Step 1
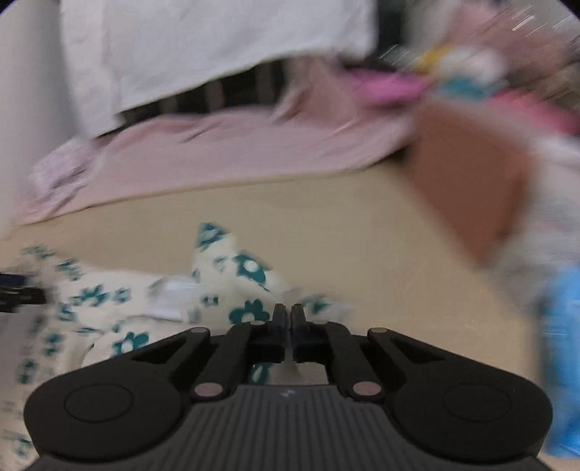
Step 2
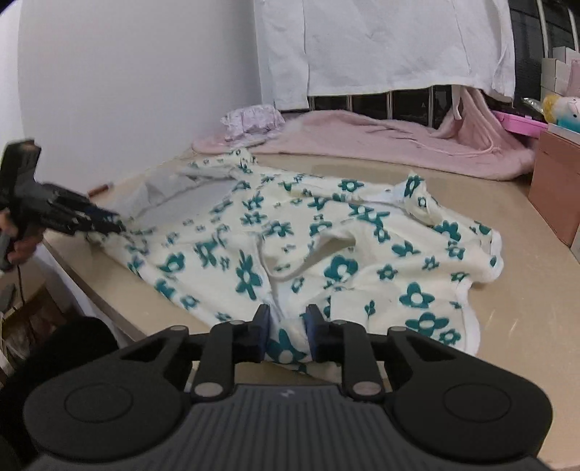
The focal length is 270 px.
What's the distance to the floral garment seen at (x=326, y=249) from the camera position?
Around 8.0 inches.
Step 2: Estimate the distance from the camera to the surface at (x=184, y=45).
Maybe 23.1 inches.
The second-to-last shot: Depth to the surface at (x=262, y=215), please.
That's 12.7 inches.
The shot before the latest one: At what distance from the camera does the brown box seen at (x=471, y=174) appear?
It's roughly 9.0 inches from the lens.
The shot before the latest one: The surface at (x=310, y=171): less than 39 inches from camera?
yes
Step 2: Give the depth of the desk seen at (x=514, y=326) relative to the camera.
I'd say 6.0 inches.
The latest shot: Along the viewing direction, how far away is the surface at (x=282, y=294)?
The depth is 7.0 inches.
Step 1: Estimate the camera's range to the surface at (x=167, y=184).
The depth is 15.6 inches.
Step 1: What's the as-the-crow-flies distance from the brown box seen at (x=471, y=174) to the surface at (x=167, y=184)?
It's about 16.5 inches.
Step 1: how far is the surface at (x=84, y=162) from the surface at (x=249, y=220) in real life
I get 16.5 inches.
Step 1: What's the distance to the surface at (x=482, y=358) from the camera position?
The camera is 6.1 inches from the surface at (x=482, y=358).
